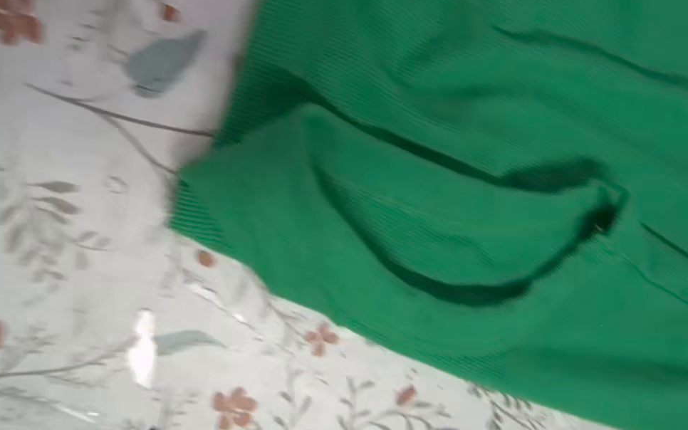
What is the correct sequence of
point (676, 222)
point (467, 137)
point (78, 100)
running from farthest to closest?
point (676, 222), point (467, 137), point (78, 100)

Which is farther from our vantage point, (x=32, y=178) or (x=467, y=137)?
(x=467, y=137)

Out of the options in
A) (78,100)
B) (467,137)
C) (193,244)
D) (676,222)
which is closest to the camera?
(78,100)

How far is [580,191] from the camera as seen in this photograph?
0.773 ft

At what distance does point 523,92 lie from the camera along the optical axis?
0.218 m

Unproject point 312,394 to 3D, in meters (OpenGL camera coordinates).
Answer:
(-0.015, -0.074, -0.217)

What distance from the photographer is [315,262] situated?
0.191m

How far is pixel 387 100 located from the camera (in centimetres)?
19.7

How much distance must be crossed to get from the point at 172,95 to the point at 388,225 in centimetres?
10.0

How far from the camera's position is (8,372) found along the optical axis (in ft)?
0.561

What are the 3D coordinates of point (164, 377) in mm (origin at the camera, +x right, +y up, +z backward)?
(-73, -61, -192)

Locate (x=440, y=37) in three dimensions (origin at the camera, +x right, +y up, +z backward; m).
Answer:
(0.039, 0.070, -0.200)

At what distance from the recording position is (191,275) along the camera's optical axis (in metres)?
0.187

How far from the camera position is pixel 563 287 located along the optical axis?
24.6 cm

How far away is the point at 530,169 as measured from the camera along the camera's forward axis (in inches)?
9.02

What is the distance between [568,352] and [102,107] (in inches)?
9.63

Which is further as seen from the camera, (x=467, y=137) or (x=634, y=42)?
(x=634, y=42)

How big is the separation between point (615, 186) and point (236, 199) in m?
0.187

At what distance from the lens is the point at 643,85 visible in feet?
0.775

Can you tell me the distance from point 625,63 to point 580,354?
139 millimetres

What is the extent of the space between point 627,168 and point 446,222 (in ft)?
0.342

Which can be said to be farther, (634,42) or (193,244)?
(634,42)

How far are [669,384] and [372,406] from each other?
0.595 feet
